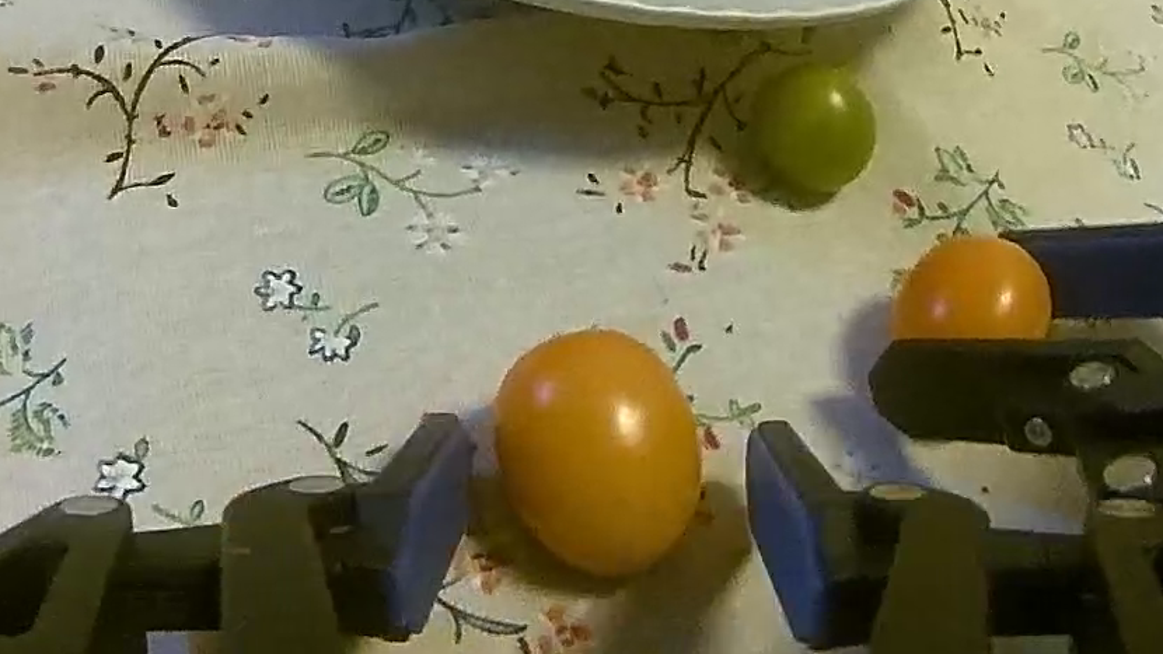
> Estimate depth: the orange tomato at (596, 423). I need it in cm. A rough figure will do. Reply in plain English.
The estimated depth of the orange tomato at (596, 423) from the camera is 14 centimetres.
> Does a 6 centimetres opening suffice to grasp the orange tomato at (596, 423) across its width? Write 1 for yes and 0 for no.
1
